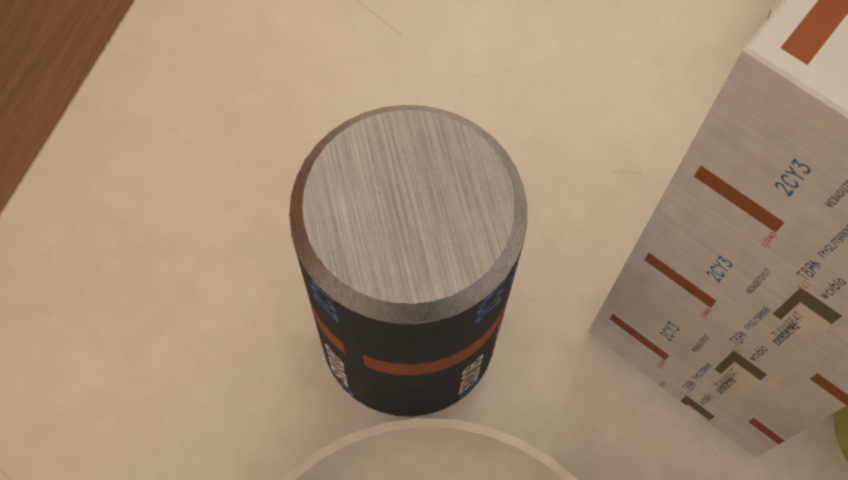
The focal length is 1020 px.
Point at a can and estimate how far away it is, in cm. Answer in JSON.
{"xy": [408, 253], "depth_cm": 27.3}
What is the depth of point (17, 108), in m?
0.55
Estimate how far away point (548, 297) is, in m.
0.40
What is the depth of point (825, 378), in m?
0.29
